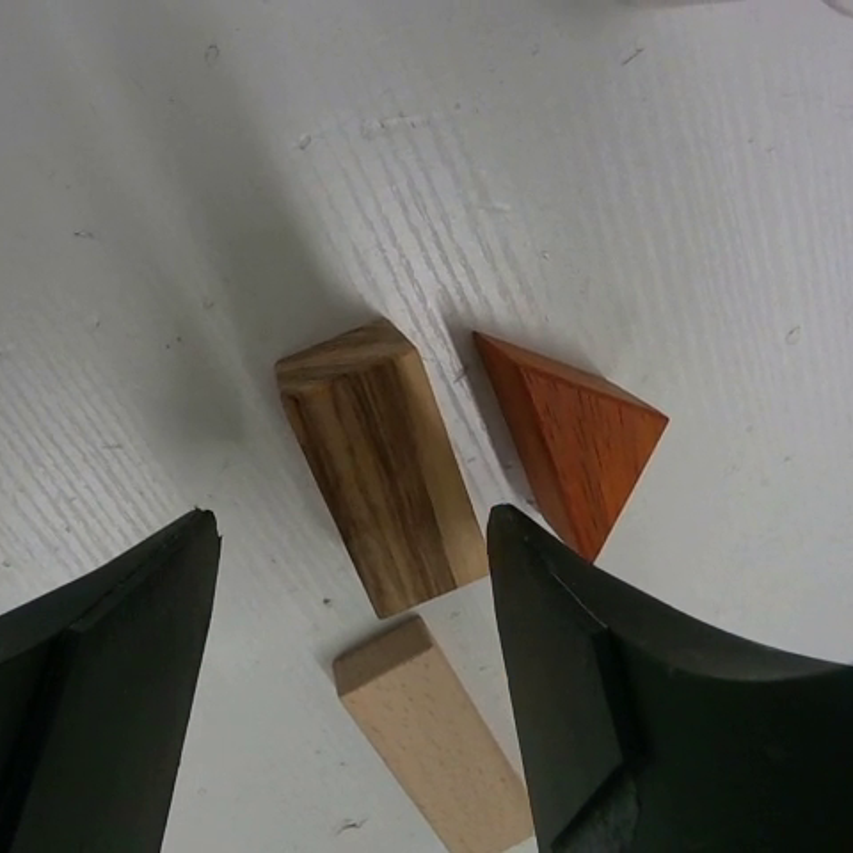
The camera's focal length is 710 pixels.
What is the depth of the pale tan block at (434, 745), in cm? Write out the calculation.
True span ~ 3.0 cm
Edges: (392, 772), (480, 717)
Span in the image = sqrt((480 - 392)**2 + (772 - 717)**2) = 104 px
Distance = focal length * true span / span in the image = 710 * 3.0 / 104 = 20.5 cm
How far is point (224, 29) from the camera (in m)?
0.14
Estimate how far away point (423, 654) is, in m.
0.19
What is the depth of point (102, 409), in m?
0.16
